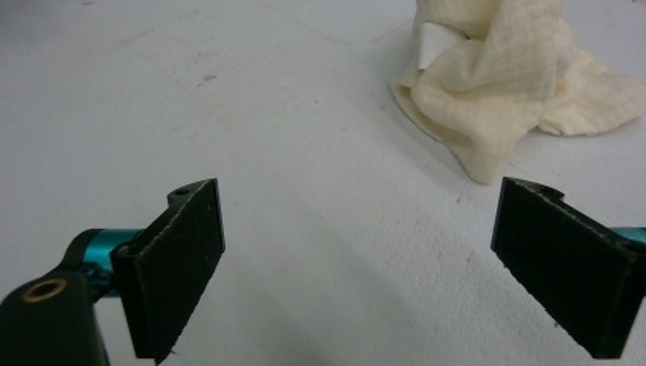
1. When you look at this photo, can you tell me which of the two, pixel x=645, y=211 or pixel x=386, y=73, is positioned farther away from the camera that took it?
pixel x=386, y=73
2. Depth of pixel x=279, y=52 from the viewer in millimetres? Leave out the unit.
260
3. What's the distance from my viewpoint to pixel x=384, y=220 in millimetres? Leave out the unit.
168
